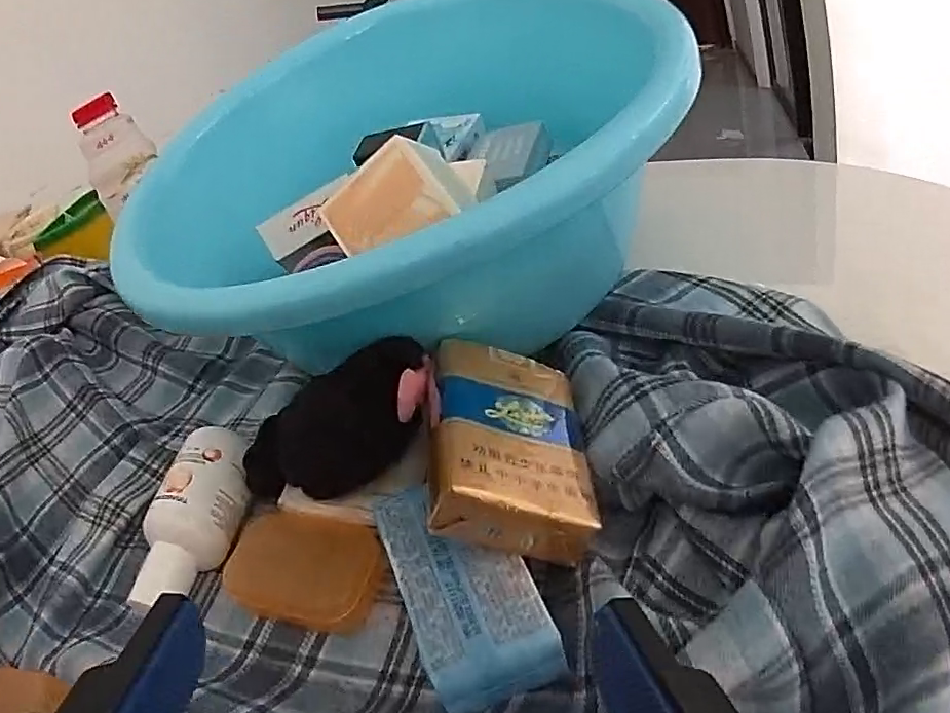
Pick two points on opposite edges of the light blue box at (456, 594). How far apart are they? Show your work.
Physical size ≈ 3.9 cm
Edges: (409, 615), (524, 565)
Size in pixels = √((524 − 409)² + (615 − 565)²) = 125 px
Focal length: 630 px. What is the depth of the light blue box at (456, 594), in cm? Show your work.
Distance from the camera = focal length × physical size / size in pixels = 630 × 3.9 / 125 = 19.7 cm
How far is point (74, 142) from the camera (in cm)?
87.9
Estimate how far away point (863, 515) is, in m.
0.147
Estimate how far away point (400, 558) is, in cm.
20.5
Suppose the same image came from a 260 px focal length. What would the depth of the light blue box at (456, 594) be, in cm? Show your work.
Distance from the camera = focal length × physical size / size in pixels = 260 × 3.9 / 125 = 8.1 cm
